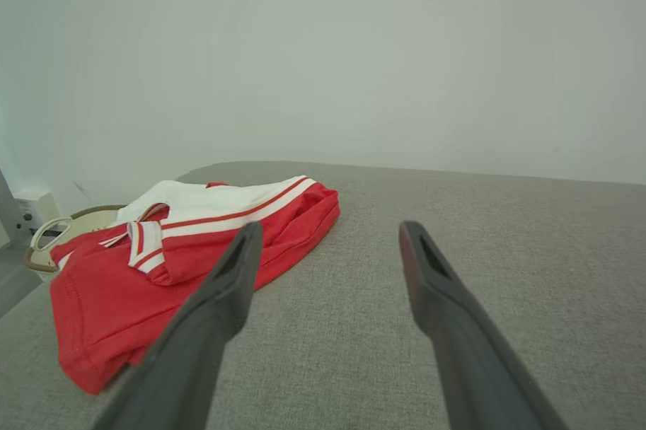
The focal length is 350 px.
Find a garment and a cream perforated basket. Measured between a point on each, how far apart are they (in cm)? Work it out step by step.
Garment: pixel (138, 264), depth ~ 23.4 cm
Cream perforated basket: pixel (90, 220), depth ~ 73.9 cm
Gap in the image plane ~ 37.6 cm
Depth gap = 73.9 - 23.4 = 50.5 cm
Total distance = sqrt(gap in the image plane**2 + depth gap**2) = sqrt(37.6**2 + 50.5**2) = 63.0 cm
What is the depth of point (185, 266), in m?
0.235
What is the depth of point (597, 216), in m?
0.342
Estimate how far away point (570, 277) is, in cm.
25.9
